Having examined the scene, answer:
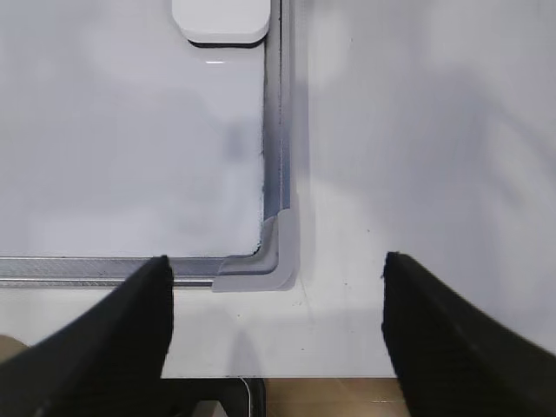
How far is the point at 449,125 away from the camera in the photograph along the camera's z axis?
0.281 m

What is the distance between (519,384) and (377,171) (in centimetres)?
21.7

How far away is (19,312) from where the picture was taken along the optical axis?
25.6 cm

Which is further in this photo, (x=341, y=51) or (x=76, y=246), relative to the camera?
(x=341, y=51)

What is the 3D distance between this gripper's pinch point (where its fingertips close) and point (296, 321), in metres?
0.144

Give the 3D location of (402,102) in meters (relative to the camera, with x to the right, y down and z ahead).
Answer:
(0.082, -0.060, 0.285)

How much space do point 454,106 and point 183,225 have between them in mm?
193

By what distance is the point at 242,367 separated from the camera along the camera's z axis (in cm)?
24.9

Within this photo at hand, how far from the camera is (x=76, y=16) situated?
298mm

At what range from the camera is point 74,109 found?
28.1 cm

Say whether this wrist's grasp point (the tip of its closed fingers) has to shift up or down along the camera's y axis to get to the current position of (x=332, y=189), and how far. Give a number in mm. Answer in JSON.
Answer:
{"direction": "up", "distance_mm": 27}

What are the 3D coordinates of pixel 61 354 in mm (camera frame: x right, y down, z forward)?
(-37, 27, 73)

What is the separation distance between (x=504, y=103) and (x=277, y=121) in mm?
151

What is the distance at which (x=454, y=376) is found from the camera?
0.079 meters

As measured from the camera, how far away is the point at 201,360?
0.820 ft

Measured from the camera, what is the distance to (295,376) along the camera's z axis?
0.249 m

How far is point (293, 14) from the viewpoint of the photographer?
300 millimetres

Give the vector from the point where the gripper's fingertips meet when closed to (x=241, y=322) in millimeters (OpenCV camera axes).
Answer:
(-22, 52, 134)

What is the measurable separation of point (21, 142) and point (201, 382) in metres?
0.189

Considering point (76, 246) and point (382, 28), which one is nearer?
point (76, 246)

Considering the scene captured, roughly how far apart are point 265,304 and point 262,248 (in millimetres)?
35

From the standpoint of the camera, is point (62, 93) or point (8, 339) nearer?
point (8, 339)

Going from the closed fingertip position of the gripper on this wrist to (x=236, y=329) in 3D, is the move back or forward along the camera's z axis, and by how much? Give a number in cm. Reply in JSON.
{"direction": "forward", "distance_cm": 13.3}

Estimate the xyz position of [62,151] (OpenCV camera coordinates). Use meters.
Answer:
(-0.139, -0.026, 0.275)

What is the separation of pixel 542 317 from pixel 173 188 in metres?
0.236
